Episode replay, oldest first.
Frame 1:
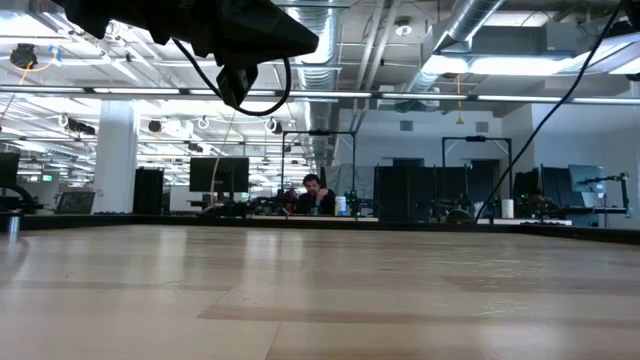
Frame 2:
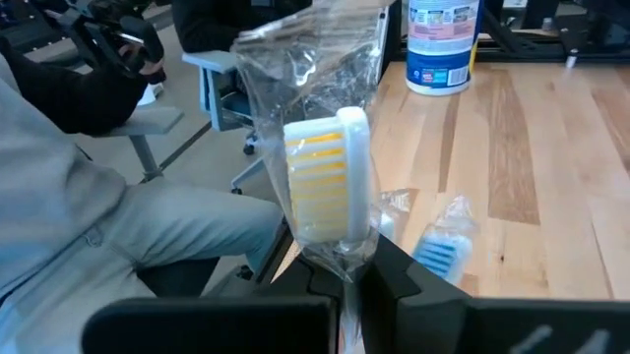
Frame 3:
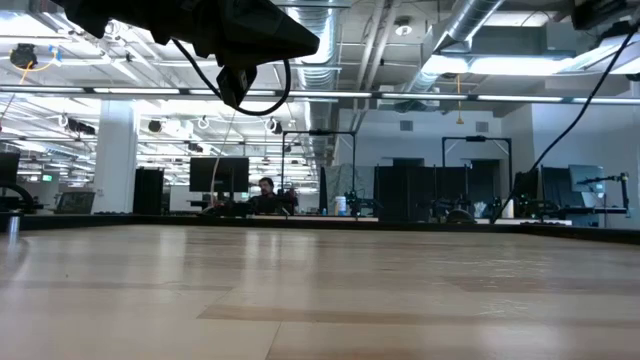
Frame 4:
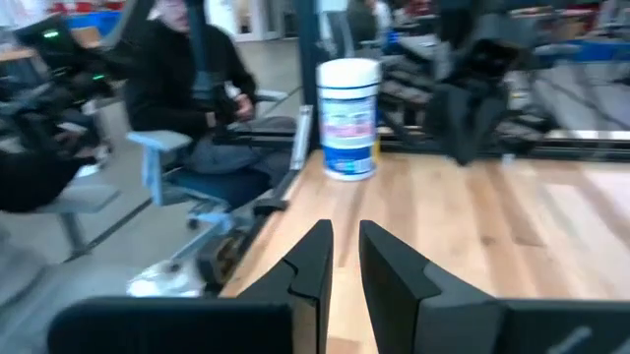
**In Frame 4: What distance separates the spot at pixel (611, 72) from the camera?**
Estimated at 4528 millimetres.

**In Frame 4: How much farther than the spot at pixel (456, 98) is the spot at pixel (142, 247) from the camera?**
It's 1481 millimetres farther away.

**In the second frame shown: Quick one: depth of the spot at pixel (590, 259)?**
276 millimetres, roughly.

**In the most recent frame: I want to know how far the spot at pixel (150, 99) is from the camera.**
Looks like 1131 millimetres.

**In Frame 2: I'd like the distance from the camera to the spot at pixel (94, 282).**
Its depth is about 585 millimetres.

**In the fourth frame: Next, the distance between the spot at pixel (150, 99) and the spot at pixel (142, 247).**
Just about 1019 millimetres.

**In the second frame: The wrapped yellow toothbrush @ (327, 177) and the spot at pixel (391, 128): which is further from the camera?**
The spot at pixel (391, 128) is the more distant one.

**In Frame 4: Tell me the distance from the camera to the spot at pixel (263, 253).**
I'd estimate 456 millimetres.

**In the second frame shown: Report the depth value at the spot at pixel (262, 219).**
That's 763 millimetres.

